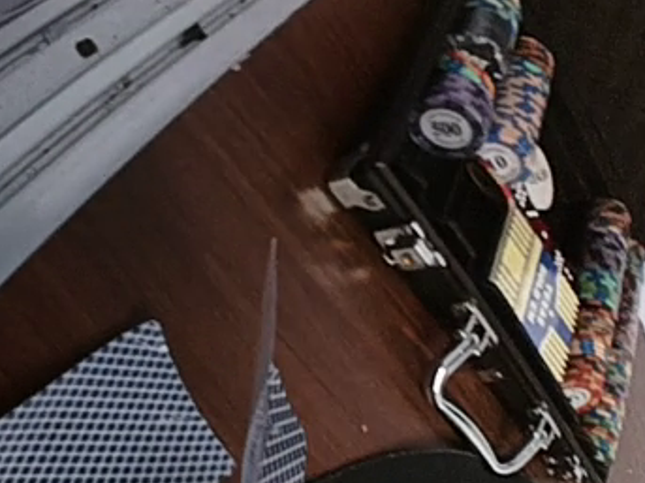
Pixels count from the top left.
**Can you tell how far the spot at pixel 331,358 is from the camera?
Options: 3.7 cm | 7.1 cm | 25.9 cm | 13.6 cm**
25.9 cm

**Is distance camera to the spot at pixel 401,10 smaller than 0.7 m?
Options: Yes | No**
Yes

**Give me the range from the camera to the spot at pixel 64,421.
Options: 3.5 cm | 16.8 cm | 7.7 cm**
16.8 cm

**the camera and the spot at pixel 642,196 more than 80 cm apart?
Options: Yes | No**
No

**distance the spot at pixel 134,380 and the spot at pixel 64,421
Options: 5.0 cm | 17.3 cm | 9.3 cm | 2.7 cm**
2.7 cm

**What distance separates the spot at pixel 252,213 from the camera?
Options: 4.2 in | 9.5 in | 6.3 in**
9.5 in

